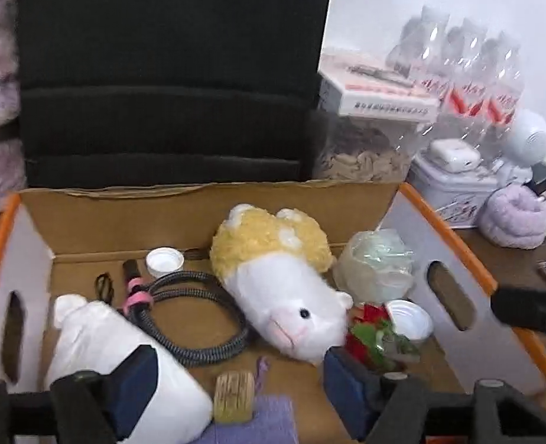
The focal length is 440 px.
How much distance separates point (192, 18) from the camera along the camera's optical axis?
0.313 metres

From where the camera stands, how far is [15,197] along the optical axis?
27.7cm

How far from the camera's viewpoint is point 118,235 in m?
0.334

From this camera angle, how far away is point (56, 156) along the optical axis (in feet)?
1.146

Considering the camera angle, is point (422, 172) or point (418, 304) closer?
point (418, 304)

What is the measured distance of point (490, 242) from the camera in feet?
1.524

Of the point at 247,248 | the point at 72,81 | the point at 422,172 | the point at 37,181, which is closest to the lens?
the point at 247,248

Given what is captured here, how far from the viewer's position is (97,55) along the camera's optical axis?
31.3 cm

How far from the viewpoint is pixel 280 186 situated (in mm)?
349

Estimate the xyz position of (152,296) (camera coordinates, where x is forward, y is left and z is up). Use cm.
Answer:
(30.7, 8.7, -5.4)

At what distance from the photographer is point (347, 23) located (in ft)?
1.469

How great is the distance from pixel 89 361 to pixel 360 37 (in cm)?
42.1

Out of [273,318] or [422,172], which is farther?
[422,172]

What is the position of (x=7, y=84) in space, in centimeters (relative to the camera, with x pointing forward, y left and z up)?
(31.1, 22.2, 12.1)

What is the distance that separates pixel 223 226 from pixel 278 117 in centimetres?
12.5

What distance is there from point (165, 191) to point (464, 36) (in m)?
0.397

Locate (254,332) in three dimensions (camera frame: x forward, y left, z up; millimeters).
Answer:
(296, 12, -76)

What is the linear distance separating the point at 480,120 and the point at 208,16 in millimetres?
360

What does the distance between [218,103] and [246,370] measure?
0.704 feet

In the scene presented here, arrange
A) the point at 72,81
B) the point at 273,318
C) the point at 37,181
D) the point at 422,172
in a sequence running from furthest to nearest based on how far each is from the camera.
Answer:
the point at 422,172, the point at 37,181, the point at 72,81, the point at 273,318

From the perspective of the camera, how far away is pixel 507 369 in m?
0.253

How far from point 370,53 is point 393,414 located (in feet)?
1.516

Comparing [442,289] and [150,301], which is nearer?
[150,301]
